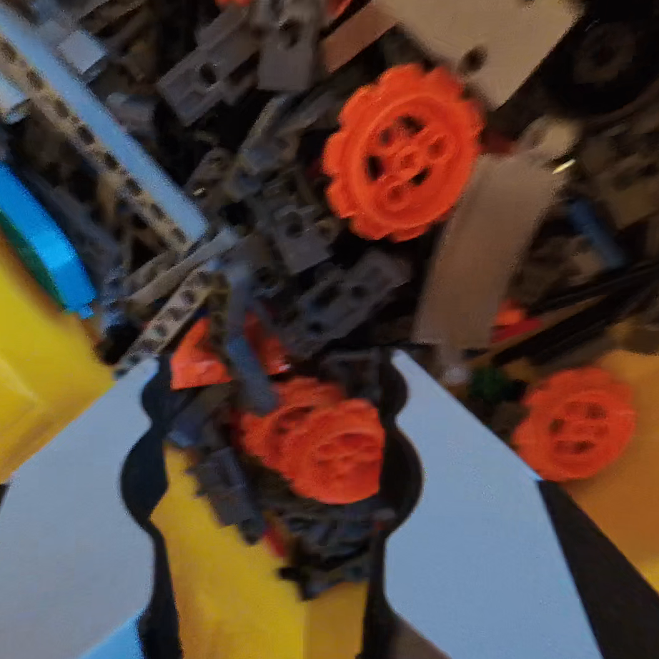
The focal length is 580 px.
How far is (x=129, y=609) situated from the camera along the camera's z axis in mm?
66

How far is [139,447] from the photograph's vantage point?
0.10m

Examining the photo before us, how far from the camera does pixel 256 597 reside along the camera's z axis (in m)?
0.20

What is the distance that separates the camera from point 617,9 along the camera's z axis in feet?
0.49

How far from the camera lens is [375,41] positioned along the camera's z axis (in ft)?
0.50

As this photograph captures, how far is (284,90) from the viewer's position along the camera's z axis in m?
0.14

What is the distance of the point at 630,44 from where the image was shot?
0.15 m

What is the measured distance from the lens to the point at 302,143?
16.4 centimetres

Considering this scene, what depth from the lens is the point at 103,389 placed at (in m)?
0.18
